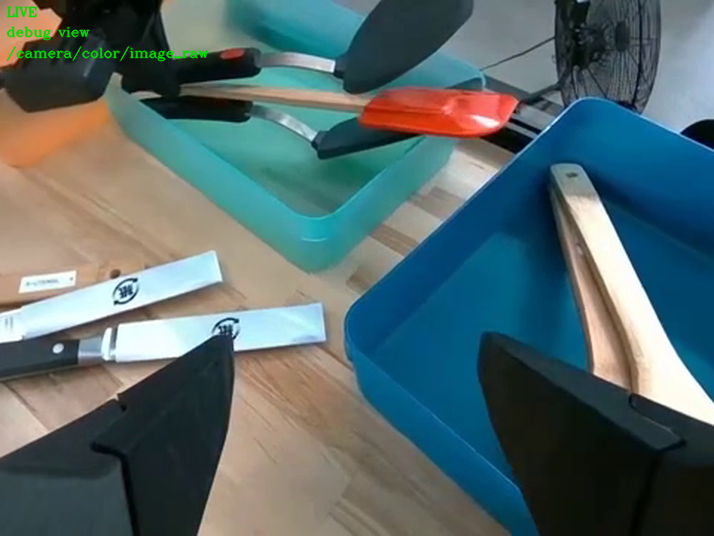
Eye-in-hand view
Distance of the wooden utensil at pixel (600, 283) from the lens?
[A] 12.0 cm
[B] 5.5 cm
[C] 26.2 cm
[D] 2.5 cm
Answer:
C
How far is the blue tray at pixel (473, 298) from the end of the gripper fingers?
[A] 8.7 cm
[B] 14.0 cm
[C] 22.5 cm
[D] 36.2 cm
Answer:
C
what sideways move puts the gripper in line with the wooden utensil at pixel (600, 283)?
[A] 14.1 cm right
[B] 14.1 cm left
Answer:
A
